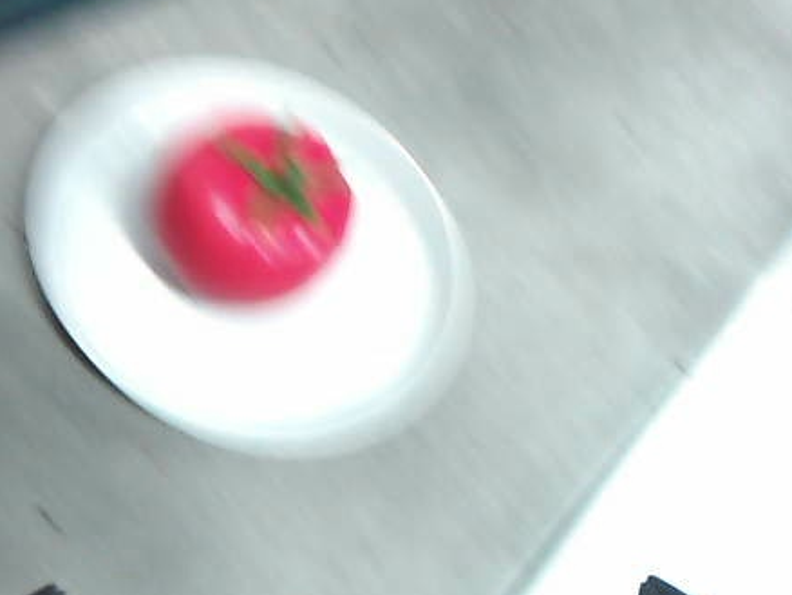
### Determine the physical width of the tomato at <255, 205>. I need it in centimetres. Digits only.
7.4

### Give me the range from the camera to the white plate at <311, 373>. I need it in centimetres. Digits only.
35.4

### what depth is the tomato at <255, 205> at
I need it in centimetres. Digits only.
30.3

